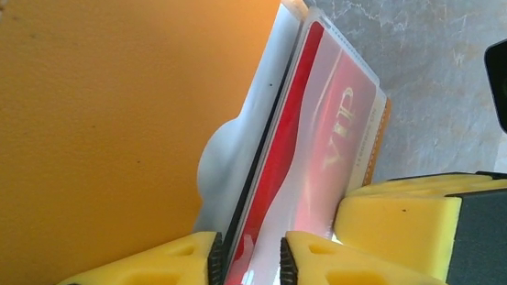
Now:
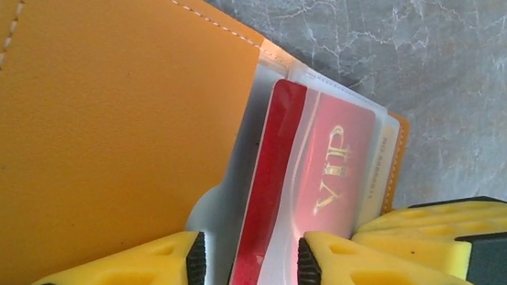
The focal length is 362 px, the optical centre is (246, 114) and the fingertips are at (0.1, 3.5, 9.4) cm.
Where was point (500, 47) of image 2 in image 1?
[460, 43]
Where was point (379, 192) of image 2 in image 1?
[364, 163]
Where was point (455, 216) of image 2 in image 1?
[435, 183]
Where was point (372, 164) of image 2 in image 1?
[364, 133]
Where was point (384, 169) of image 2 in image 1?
[370, 140]
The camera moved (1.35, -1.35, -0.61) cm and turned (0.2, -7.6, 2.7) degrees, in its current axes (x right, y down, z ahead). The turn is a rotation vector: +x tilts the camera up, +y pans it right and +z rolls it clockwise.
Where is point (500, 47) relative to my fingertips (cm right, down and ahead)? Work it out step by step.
Same point in image 1: (460, 43)
Lens distortion: small
Without the rotation = (460, 43) rotated by (-0.2, 7.6, -2.7) degrees = (526, 26)
Shift in x = 526 - 500 = 26 px
Pixels from centre = 526 - 246 = 280 px
Depth = (focal length * move right - pixels from centre * move ahead) / shift = (362 * 1.35 - 280 * (-0.61)) / 26 = (488.7 - (-170.8)) / 26 = 659.5 / 26 = 25.4 cm
Right of the camera ~ 18.0 cm
Down from the camera ~ -4.8 cm
From the fingertips = (right, down, depth) - fingertips = (18.0, -4.8, 25.4) - (0.1, 3.5, 9.4) = (17.9, -8.3, 16.0) cm
Between the fingers? no
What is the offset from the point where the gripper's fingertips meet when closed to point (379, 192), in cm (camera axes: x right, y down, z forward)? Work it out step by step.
Same point in image 1: (364, 163)
Lens distortion: small
Without the rotation = (364, 163) rotated by (-0.2, 7.6, -2.7) degrees = (422, 160)
Shift in x = 422 - 379 = 43 px
Pixels from centre = 422 - 246 = 176 px
Depth = (focal length * move right - pixels from centre * move ahead) / shift = (362 * 1.35 - 176 * (-0.61)) / 43 = (488.7 - (-107.36)) / 43 = 596.06 / 43 = 13.9 cm
Right of the camera = (x - centre x) * depth / focal length = (379 - 246) * 13.9 / 362 = 5.1 cm
Down from the camera = (y - centre y) * depth / focal length = (192 - 114) * 13.9 / 362 = 3.0 cm
From the fingertips = (right, down, depth) - fingertips = (5.1, 3.0, 13.9) - (0.1, 3.5, 9.4) = (5.0, -0.5, 4.5) cm
Between the fingers? no
